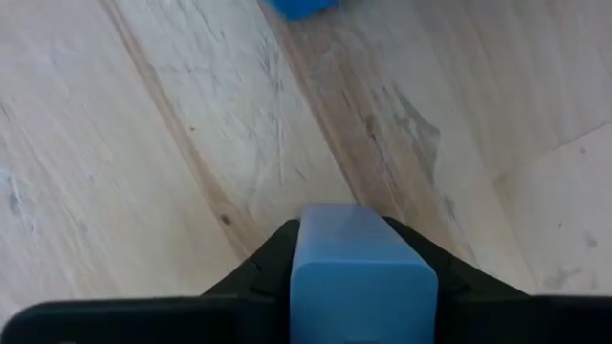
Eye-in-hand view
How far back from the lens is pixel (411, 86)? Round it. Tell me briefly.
Its depth is about 0.10 m.
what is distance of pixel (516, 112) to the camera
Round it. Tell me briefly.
Somewhere near 0.10 m.
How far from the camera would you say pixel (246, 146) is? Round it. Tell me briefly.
Looks like 0.11 m.
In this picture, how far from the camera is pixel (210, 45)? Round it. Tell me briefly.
Pixel (210, 45) sits about 0.10 m away.
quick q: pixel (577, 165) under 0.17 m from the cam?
Yes.
